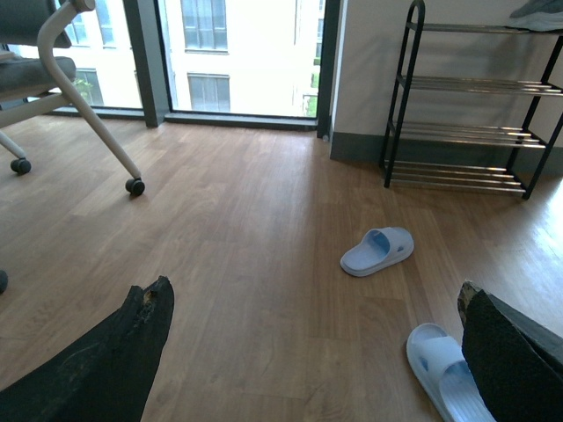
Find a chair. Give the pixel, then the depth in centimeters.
[80, 98], 89 centimeters

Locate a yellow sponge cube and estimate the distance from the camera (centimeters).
No yellow sponge cube in view, so I can't say.

